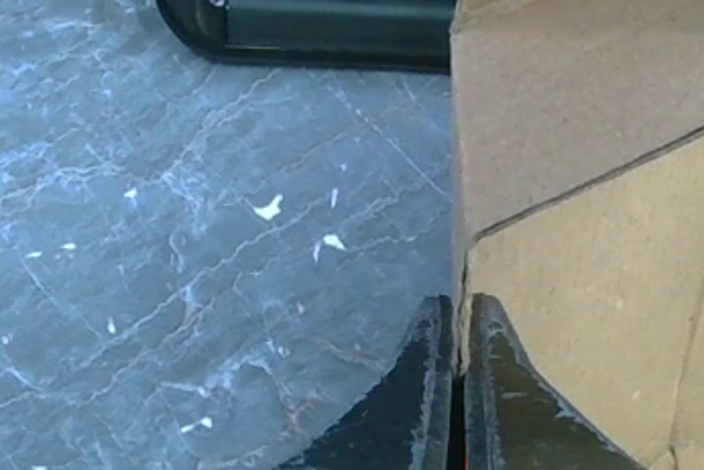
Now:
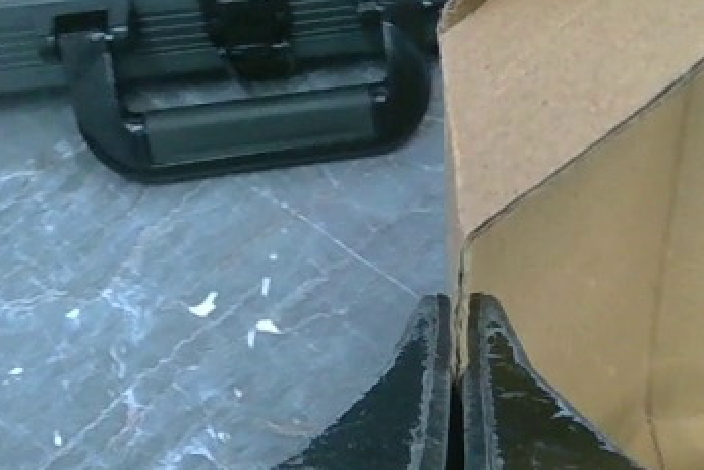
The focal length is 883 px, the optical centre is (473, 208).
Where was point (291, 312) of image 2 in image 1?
[359, 230]
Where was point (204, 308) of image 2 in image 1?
[269, 210]
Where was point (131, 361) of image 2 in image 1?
[190, 255]
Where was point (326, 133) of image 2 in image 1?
[414, 43]
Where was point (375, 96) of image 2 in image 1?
hidden
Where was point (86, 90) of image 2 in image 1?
out of view
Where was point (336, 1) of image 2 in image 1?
out of view
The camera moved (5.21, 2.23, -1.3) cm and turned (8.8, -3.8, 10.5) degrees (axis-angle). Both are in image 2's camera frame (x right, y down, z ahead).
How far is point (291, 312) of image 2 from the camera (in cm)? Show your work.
In image 1: (359, 230)
Lens distortion: small
Without the rotation = (359, 230) rotated by (-8.8, 3.8, -10.5) degrees = (435, 381)
Shift in x = 435 - 291 = 144 px
Pixels from centre = 435 - 473 = -38 px
Depth = (focal length * move right - pixels from centre * move ahead) / shift = (883 * 5.21 - (-38) * (-1.3)) / 144 = (4600.43 - 49.4) / 144 = 4551.03 / 144 = 31.6 cm
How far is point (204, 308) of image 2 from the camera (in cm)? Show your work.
In image 1: (269, 210)
Lens distortion: small
Without the rotation = (269, 210) rotated by (-8.8, 3.8, -10.5) degrees = (343, 377)
Shift in x = 343 - 204 = 139 px
Pixels from centre = 343 - 473 = -130 px
Depth = (focal length * move right - pixels from centre * move ahead) / shift = (883 * 5.21 - (-130) * (-1.3)) / 139 = (4600.43 - 169) / 139 = 4431.43 / 139 = 31.9 cm
